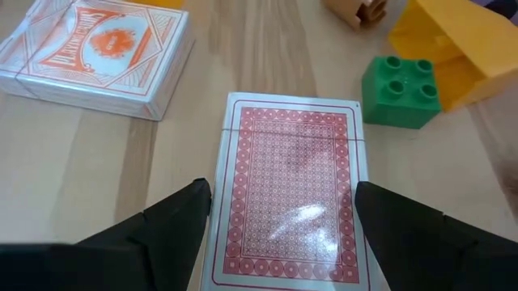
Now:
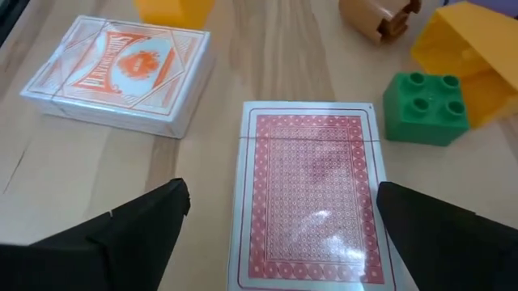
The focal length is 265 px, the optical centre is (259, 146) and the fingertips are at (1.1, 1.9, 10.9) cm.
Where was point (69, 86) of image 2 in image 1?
[35, 64]
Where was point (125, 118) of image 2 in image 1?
[99, 98]
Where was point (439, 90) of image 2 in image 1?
[413, 73]
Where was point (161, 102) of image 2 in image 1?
[137, 82]
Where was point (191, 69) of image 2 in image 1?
[169, 49]
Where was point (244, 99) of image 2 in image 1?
[225, 84]
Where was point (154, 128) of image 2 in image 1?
[131, 110]
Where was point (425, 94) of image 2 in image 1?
[400, 78]
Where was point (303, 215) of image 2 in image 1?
[283, 212]
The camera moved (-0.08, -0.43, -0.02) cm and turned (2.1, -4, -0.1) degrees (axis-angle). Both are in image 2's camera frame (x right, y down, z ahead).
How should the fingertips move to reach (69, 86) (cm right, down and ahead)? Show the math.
In image 1: (35, 64)
Lens distortion: small
With the camera's turn undone = (35, 64) rotated by (-2.1, 4, 0.1) degrees = (67, 78)
Disparity in y = 78 - 86 = -8 px, too small to triangulate
Depth ≈ 14.4 cm
Right of the camera ≈ -10.5 cm
Down from the camera ≈ -3.3 cm
From the fingertips = (right, down, depth) - fingertips = (-10.5, -3.3, 14.4) - (1.1, 1.9, 10.9) = (-11.6, -5.2, 3.5) cm
Would the fingertips close on that exact spot? no
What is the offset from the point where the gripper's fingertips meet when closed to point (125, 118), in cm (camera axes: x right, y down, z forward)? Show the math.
In image 1: (99, 98)
Lens distortion: small
With the camera's turn undone = (99, 98) rotated by (-2.1, 4, 0.1) degrees = (124, 109)
Disparity in y = 109 - 118 = -9 px, too small to triangulate
Depth ≈ 14.0 cm
Right of the camera = (x - centre x) × depth / focal length = (125 - 259) × 14.0 / 265 = -7.1 cm
Down from the camera = (y - centre y) × depth / focal length = (118 - 146) × 14.0 / 265 = -1.5 cm
From the fingertips = (right, down, depth) - fingertips = (-7.1, -1.5, 14.0) - (1.1, 1.9, 10.9) = (-8.2, -3.4, 3.1) cm
Would the fingertips close on that exact spot? no
